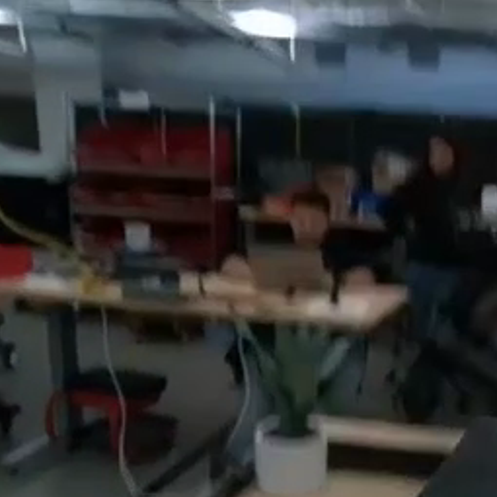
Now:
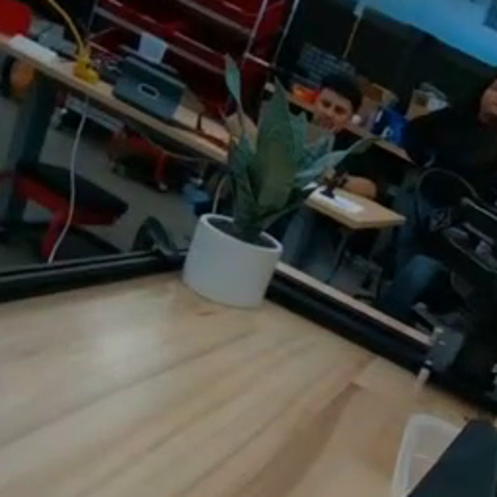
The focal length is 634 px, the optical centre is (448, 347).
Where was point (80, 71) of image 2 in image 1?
[88, 286]
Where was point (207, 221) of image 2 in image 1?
[263, 436]
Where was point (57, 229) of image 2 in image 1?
[117, 426]
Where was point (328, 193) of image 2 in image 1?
[334, 302]
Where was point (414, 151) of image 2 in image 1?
[391, 222]
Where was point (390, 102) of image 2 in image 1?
[355, 182]
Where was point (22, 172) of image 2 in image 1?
[70, 387]
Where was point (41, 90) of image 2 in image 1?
[60, 309]
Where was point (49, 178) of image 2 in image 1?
[94, 383]
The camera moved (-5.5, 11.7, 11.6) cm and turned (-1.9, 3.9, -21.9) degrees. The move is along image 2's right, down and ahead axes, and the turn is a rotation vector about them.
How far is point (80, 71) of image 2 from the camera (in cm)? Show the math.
Same point in image 1: (88, 286)
Lens distortion: too large to triangulate
Depth by eye ≈ 220.6 cm
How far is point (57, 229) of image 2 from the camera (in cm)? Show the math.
Same point in image 1: (117, 426)
Lens distortion: too large to triangulate
Depth by eye ≈ 252.3 cm
